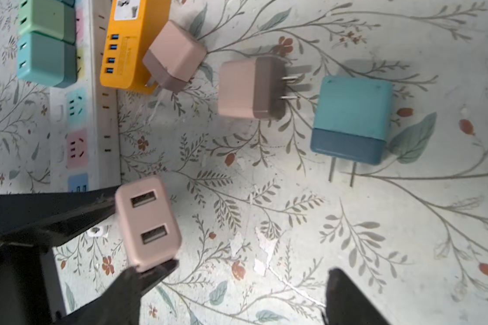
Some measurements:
Prompt: In a top-to-bottom list of what's in the photo, would the white power strip be placed after the pink plug?
Response: no

Prompt: If the white power strip were moved to exactly where the pink plug is, would it look bigger in the photo?
Response: yes

Prompt: Assuming x increases rightward, does the white power strip have a smaller x-coordinate than the image's centre pixel?
Response: yes

Prompt: Which statement about distance from the camera is true: the pink plug is nearer or the white power strip is nearer?
Response: the pink plug is nearer

Prompt: For the shortest reach from an image edge to the white power strip, should the arm enter from the left or right edge?
Response: left

